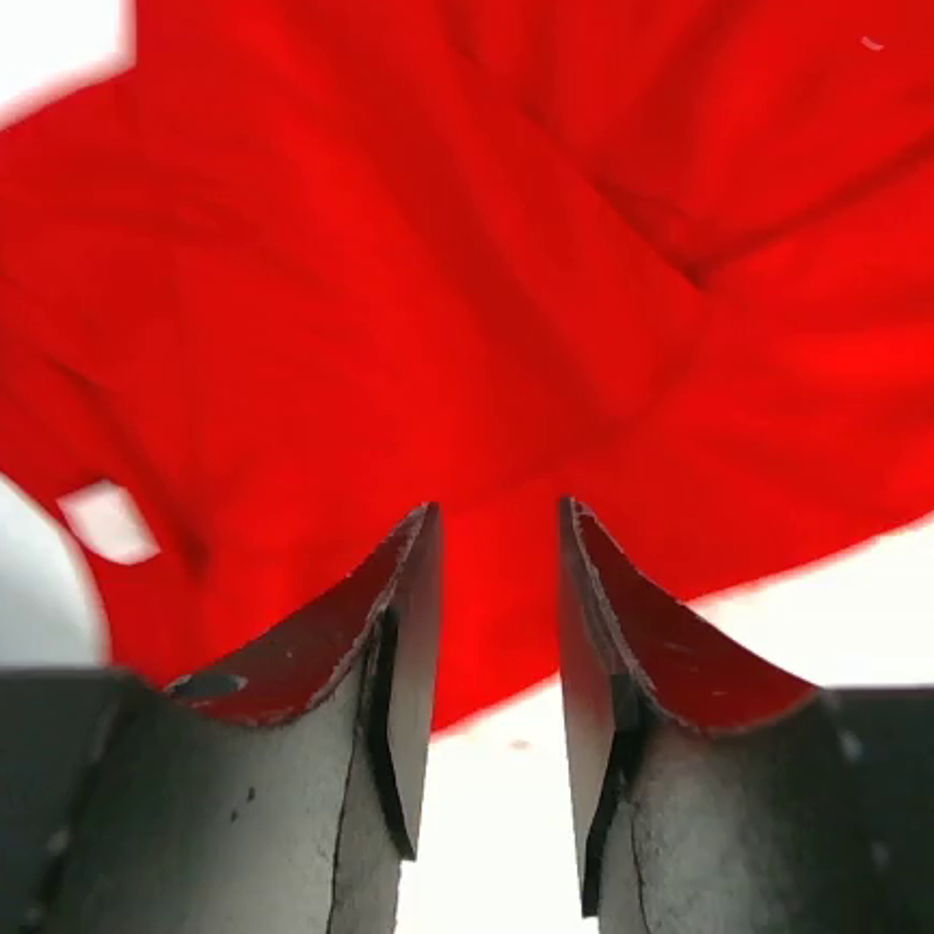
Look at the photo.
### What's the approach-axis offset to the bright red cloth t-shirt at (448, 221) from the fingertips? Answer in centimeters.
13.5

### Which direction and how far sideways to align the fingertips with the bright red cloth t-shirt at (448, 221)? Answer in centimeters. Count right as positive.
-1.5

